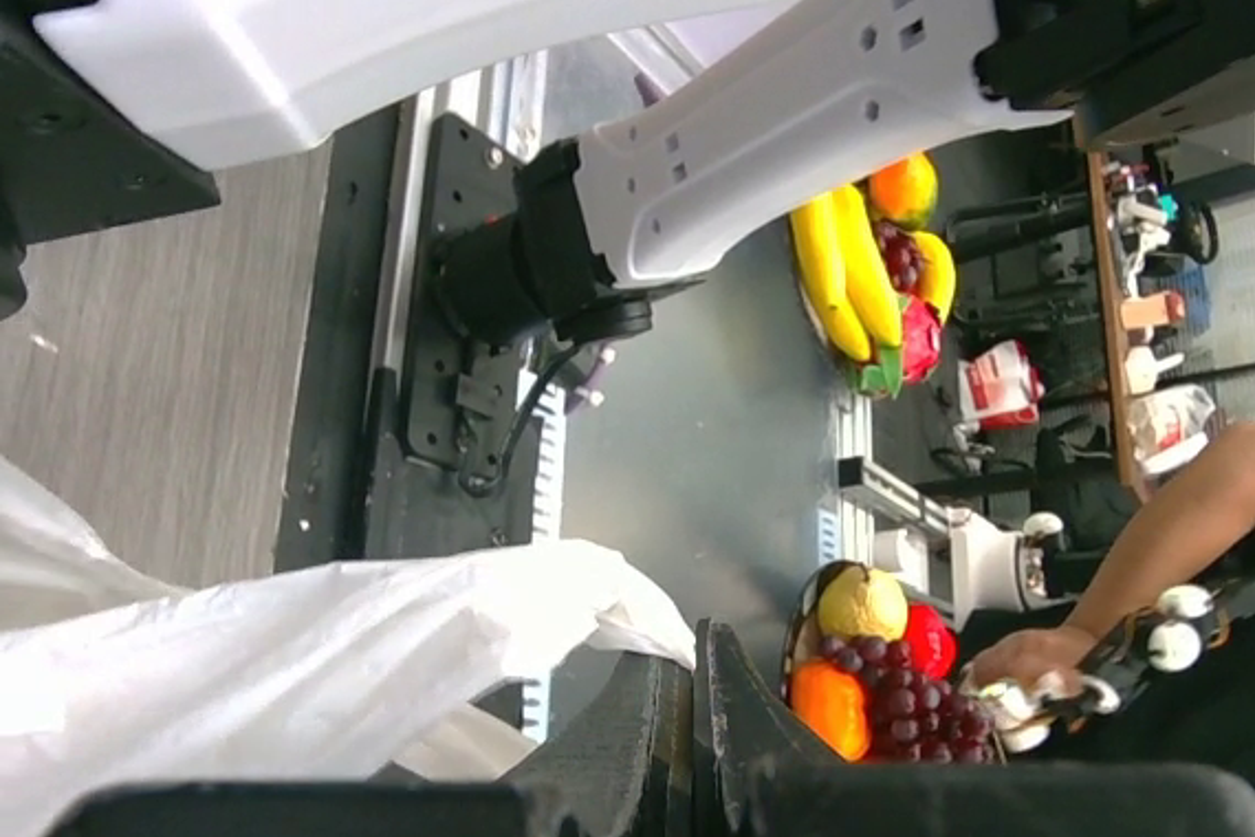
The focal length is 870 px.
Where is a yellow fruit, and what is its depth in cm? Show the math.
Pixel: (864, 604)
Endpoints: (820, 599), (908, 604)
Span in pixels = √((908 - 820)² + (604 - 599)²) = 88 px
Actual span ≈ 7.1 cm
Depth = focal length · actual span / span in pixels = 870 · 7.1 / 88 = 70.2 cm
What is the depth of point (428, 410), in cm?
43.4
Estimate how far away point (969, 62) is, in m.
0.229
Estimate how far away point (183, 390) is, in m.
0.347
